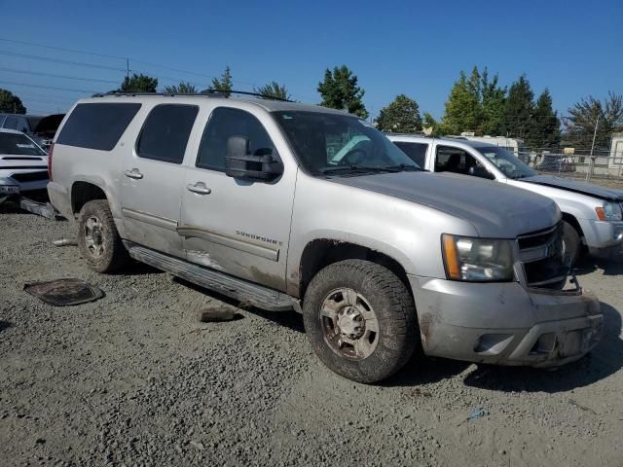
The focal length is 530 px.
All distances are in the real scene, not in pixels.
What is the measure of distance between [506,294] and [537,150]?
116 ft

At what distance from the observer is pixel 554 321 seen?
3.21 m

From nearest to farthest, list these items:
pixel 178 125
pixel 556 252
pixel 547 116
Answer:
pixel 556 252 < pixel 178 125 < pixel 547 116

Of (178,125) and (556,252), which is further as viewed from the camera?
(178,125)

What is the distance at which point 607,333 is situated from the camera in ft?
15.4

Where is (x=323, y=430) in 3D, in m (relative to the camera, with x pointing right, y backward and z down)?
(0.07, -3.02, 1.13)

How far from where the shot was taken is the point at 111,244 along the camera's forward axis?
18.0ft

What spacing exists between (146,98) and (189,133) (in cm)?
103

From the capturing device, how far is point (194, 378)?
3496 millimetres

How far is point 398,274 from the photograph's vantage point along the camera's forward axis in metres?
3.55

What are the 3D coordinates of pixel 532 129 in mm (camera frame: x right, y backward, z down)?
(22602, -53719, -10581)

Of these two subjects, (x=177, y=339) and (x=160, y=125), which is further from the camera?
(x=160, y=125)

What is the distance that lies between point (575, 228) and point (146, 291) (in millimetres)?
5420

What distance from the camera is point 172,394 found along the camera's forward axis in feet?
10.8

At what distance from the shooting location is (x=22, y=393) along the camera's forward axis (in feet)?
10.6

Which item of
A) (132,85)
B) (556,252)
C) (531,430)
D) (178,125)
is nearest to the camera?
(531,430)

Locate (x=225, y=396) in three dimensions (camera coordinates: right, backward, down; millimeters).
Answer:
(-541, -3303, 1023)

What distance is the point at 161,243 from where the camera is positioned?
4.93 metres

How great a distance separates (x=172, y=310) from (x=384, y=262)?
85.6 inches

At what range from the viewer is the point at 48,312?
4570mm

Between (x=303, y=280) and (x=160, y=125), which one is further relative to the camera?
(x=160, y=125)

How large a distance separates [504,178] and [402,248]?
494cm

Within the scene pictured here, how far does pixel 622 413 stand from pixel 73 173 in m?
5.55
